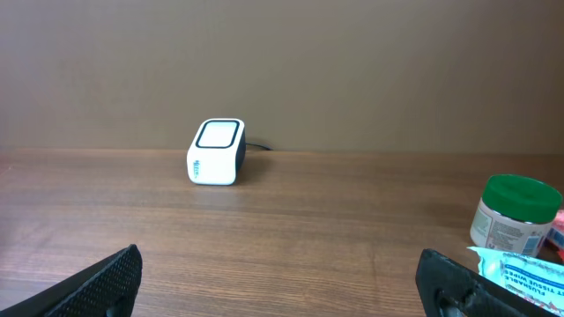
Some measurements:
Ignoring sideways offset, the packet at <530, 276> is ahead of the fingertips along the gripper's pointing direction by 13.0 centimetres.
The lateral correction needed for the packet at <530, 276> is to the right.
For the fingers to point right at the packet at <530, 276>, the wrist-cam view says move down.
